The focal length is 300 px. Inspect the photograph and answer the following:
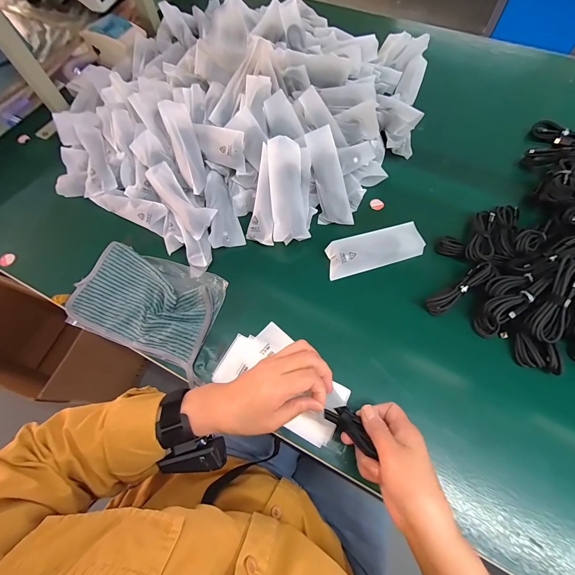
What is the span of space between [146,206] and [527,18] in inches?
84.09

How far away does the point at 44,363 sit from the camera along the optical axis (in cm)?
117.9

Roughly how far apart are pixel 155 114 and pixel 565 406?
2.547ft

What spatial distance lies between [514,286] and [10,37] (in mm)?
911

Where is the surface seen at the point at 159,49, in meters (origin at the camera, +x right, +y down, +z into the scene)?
(-0.279, -0.516, 0.641)

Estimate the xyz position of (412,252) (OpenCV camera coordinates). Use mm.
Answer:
(201, -56, 475)

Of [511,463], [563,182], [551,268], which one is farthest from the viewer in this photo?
[563,182]

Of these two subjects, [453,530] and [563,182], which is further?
[563,182]

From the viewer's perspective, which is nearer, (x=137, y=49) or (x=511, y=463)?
(x=511, y=463)

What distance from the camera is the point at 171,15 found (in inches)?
25.06

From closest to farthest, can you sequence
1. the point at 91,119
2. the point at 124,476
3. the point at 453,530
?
the point at 453,530
the point at 124,476
the point at 91,119

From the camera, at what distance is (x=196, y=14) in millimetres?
688

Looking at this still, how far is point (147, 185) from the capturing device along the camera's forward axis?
51.9 centimetres

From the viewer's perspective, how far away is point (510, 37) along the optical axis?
61.93 inches

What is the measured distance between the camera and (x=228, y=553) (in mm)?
215

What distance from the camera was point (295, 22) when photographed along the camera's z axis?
56.5cm

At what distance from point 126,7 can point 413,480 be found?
42.97 inches

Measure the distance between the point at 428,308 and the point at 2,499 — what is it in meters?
0.498

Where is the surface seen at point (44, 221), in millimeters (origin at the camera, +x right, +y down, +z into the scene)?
(-435, -119, 528)

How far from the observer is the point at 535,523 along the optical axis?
33.8 cm

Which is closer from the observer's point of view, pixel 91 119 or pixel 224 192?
pixel 224 192

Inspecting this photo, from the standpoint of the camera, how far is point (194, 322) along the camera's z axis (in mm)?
439
